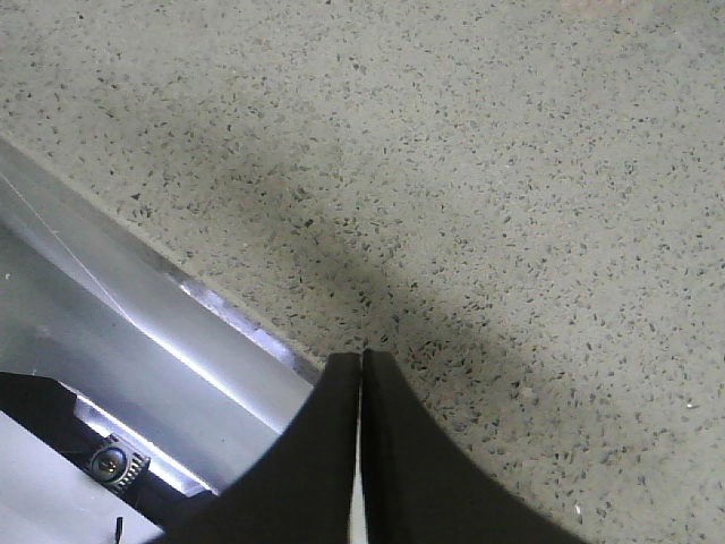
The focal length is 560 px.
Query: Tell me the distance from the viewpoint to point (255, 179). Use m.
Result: 0.222 m
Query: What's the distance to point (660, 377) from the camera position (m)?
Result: 0.211 m
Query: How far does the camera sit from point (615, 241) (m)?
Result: 0.233 m
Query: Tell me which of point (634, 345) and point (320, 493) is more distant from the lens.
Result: point (634, 345)
